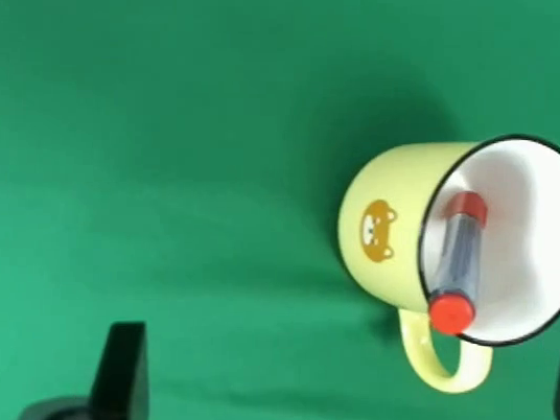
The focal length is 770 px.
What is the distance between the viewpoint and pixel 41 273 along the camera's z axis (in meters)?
0.35

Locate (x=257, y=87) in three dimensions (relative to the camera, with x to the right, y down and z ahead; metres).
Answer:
(-0.012, -0.060, 0.385)

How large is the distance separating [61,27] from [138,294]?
12.9cm

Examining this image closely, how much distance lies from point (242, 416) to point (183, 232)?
10.5 centimetres

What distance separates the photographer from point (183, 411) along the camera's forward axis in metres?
0.39

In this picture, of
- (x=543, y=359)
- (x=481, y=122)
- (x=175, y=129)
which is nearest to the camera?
(x=175, y=129)

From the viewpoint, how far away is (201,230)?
0.38 metres

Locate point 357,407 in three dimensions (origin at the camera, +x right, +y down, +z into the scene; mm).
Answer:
(43, 111, 429)

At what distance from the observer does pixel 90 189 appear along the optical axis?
35.4cm

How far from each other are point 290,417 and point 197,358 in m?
0.07

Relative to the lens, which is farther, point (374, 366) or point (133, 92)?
point (374, 366)

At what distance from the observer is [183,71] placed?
14.48 inches

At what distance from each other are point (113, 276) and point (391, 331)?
0.16 meters

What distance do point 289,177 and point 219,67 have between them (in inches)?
2.60

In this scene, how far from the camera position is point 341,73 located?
0.40 meters

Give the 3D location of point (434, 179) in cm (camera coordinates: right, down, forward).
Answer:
(6.6, -1.3, 34.2)

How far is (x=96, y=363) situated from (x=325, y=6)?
8.30 inches

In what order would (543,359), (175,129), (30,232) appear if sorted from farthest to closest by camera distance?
(543,359)
(175,129)
(30,232)

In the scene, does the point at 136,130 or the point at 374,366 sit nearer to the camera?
the point at 136,130

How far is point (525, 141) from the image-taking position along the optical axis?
349 mm

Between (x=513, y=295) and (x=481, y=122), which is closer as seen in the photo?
(x=513, y=295)

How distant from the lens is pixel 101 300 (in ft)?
1.19

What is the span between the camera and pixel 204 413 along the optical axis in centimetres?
38.9
